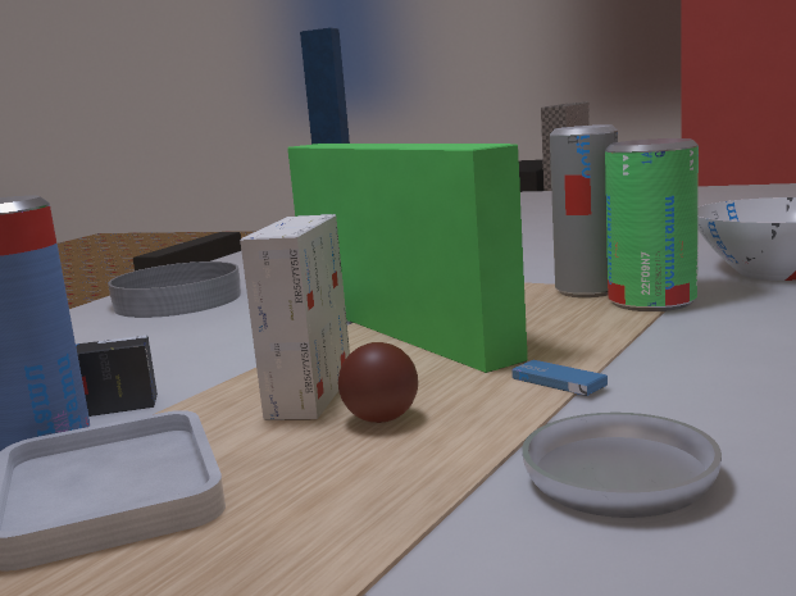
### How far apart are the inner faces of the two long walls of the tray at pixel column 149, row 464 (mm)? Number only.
86

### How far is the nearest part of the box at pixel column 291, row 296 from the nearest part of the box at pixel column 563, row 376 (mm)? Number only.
102

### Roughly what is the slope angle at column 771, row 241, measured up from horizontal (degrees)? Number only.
60

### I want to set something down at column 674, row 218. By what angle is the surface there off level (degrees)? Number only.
90

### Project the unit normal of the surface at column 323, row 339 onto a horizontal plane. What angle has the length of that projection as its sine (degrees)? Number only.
90

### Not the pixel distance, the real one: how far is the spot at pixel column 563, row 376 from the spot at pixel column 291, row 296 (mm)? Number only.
160

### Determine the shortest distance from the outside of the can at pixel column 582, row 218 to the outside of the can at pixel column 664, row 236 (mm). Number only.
4

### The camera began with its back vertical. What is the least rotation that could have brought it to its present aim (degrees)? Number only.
13

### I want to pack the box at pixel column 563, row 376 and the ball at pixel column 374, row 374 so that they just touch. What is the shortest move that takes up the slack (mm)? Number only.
71

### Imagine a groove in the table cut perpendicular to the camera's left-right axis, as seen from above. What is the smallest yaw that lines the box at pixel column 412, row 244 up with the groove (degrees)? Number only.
30

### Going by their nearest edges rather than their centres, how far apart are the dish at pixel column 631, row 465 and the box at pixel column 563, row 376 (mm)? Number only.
53

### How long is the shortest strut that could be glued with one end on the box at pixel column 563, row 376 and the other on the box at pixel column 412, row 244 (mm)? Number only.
15

